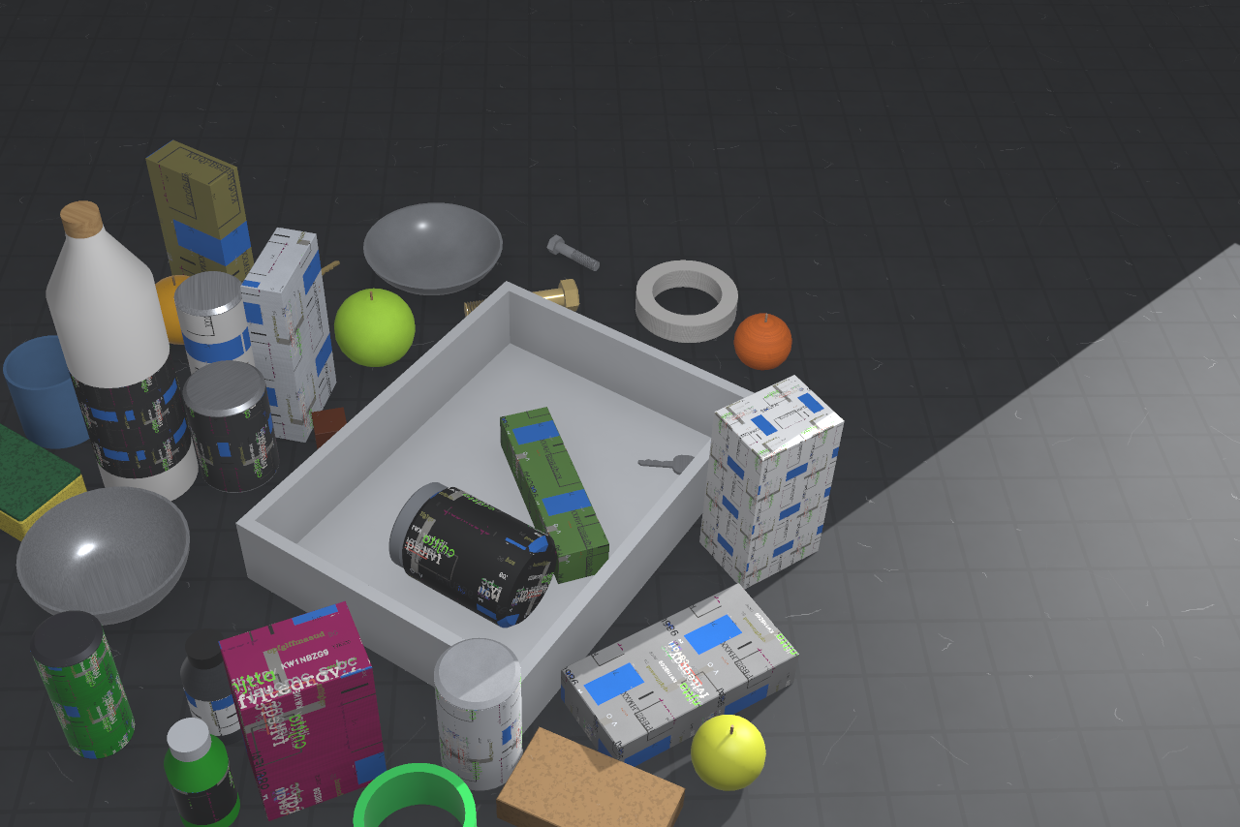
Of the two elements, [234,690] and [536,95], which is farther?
[536,95]

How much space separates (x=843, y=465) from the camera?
1.456 m

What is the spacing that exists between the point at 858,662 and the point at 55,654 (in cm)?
65.8

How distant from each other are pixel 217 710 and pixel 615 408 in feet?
1.686

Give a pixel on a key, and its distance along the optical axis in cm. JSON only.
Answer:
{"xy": [674, 464], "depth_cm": 143.9}

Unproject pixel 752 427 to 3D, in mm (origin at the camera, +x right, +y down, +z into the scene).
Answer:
(111, 12, 1244)

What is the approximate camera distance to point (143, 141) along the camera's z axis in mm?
1801

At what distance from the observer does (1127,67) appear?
6.586 ft

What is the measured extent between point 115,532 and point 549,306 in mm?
470

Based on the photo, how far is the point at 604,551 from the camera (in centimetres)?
132.2

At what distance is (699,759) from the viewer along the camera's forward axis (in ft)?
3.830

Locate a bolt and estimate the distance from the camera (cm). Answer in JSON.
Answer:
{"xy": [571, 253], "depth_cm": 165.6}

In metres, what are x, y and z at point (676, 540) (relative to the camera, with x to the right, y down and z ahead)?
(0.053, 0.118, 1.370)

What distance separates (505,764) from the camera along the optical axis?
1166 millimetres

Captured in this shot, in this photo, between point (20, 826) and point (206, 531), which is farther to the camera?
point (206, 531)

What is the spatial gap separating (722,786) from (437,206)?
30.97 inches

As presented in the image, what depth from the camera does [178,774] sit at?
43.12 inches

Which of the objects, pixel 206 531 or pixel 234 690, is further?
pixel 206 531

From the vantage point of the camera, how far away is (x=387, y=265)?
163.2 centimetres
